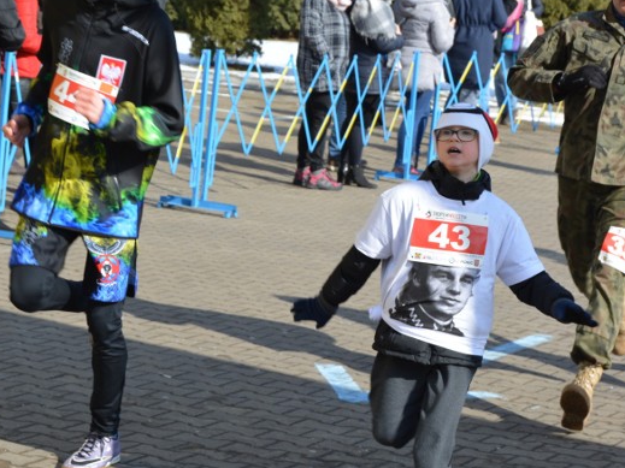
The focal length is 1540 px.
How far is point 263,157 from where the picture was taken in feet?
49.0

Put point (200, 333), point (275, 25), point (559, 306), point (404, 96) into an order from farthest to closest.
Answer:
point (275, 25)
point (404, 96)
point (200, 333)
point (559, 306)

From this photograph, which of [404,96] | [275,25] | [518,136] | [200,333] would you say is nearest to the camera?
[200,333]

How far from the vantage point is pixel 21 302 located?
533 cm

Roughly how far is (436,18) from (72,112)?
333 inches

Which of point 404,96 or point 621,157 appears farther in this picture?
point 404,96

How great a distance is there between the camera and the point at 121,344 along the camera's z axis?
18.0 ft

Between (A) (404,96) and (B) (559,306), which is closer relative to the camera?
(B) (559,306)

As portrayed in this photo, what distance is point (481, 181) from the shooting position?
5075 mm

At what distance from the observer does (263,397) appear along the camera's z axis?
262 inches

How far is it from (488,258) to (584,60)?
197 centimetres

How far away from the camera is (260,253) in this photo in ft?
33.5

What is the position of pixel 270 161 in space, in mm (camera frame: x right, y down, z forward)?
(-401, -688, 14658)

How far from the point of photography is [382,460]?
5.86m

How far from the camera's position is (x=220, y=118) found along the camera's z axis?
57.8 ft

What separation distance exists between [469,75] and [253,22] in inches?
403

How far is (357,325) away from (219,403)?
2007mm

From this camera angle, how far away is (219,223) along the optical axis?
1124 centimetres

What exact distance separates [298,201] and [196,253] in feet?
8.69

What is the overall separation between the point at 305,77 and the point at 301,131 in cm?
51

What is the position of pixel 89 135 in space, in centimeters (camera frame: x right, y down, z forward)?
(-76, -34, 528)

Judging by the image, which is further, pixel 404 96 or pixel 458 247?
pixel 404 96

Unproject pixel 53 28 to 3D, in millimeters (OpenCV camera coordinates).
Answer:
(-912, -726, 5440)
